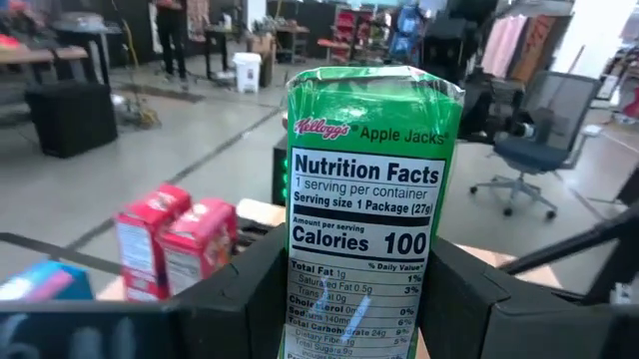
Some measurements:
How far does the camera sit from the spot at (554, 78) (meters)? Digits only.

2.900

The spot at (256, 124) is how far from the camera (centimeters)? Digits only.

439.3

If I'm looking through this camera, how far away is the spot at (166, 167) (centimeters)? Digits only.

295.2

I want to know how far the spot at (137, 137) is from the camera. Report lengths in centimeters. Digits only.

352.4

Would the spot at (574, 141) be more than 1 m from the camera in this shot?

yes

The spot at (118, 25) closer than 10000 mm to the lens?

yes

